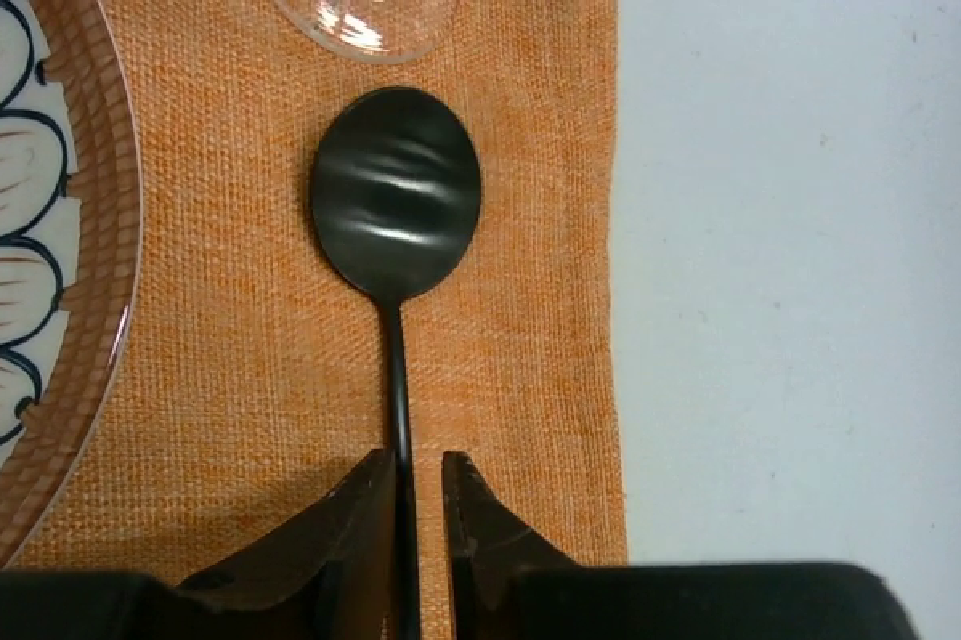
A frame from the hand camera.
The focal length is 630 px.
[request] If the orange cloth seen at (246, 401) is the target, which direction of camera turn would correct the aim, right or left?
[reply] left
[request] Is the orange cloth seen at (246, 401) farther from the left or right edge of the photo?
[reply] right
